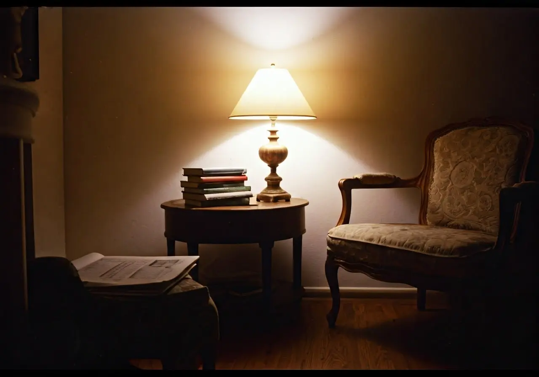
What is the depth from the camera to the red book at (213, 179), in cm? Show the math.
Edges: (187, 180), (247, 178)
Actual size parallel to the image plane ≈ 24.6 cm
Size in pixels = √((247 − 187)² + (180 − 178)²) = 60 px
Focal length ≈ 510 px
Depth = focal length × actual size / size in pixels = 510 × 24.6 / 60 = 209.1 cm
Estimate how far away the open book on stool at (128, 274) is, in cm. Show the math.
Edges: (72, 262), (195, 266)
Actual size parallel to the image plane ≈ 25.0 cm
Size in pixels = √((195 − 72)² + (266 − 262)²) = 123 px
Depth = focal length × actual size / size in pixels = 510 × 25.0 / 123 = 103.7 cm
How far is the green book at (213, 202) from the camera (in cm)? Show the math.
Edges: (184, 203), (249, 201)
Actual size parallel to the image plane ≈ 26.4 cm
Size in pixels = √((249 − 184)² + (203 − 201)²) = 65 px
Depth = focal length × actual size / size in pixels = 510 × 26.4 / 65 = 207.1 cm
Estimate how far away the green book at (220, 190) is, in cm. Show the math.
Edges: (182, 191), (250, 189)
Actual size parallel to the image plane ≈ 28.0 cm
Size in pixels = √((250 − 182)² + (191 − 189)²) = 68 px
Depth = focal length × actual size / size in pixels = 510 × 28.0 / 68 = 210.0 cm
